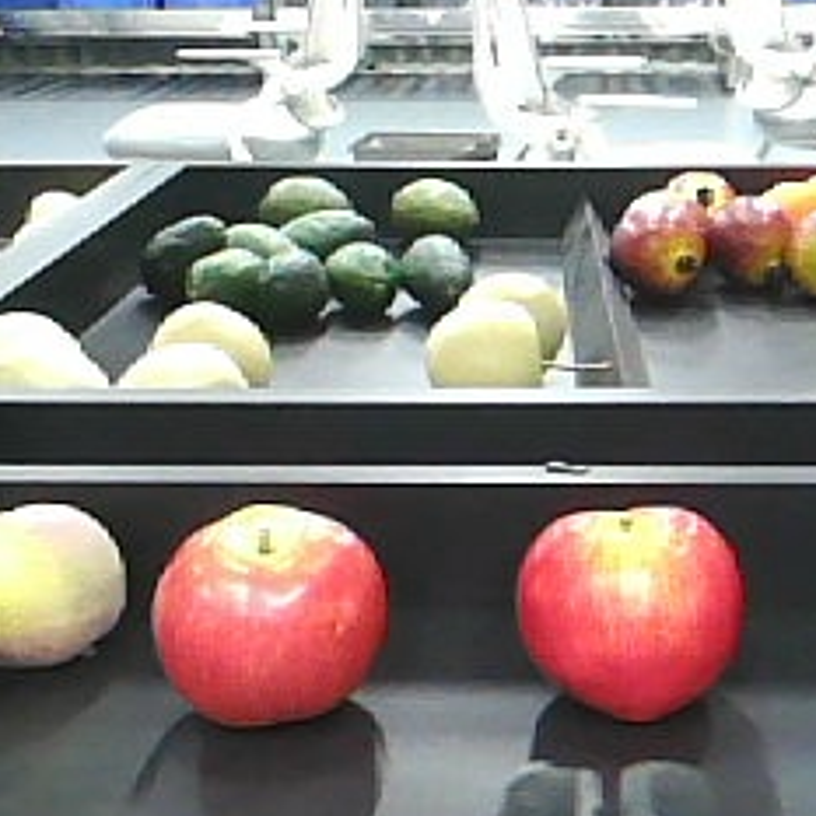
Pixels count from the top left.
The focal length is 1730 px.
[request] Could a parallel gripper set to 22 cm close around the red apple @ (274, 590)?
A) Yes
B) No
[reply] A)
